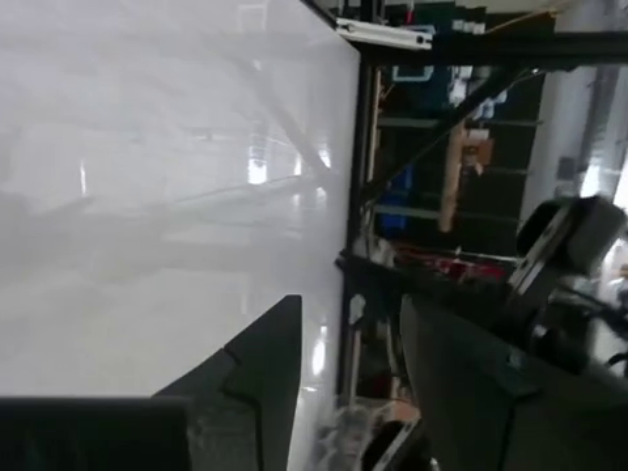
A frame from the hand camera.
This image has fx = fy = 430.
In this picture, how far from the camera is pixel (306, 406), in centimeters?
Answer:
58.5
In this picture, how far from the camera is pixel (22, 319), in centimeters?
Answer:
17.4
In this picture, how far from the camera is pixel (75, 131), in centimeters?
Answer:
18.8
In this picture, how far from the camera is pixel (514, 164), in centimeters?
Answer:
357.0
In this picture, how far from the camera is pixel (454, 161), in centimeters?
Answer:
270.8
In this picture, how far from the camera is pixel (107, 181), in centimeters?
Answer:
20.9
